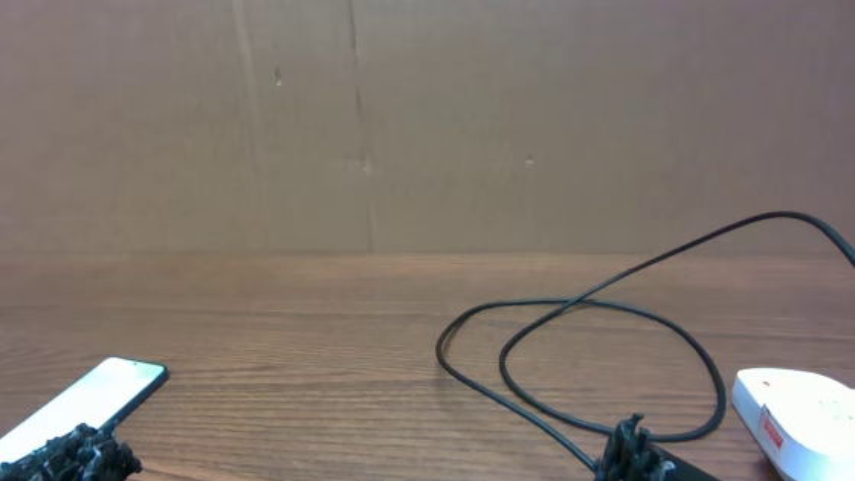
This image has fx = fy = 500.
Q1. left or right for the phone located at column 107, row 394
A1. left

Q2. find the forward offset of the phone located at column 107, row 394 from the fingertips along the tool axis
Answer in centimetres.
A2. 26.3 cm

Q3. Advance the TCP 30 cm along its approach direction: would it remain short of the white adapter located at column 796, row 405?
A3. no

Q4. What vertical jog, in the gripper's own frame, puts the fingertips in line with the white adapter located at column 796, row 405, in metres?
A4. down by 0.118 m

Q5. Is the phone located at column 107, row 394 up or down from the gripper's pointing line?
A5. down

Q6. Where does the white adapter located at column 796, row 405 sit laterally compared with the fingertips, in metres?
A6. right by 0.252 m

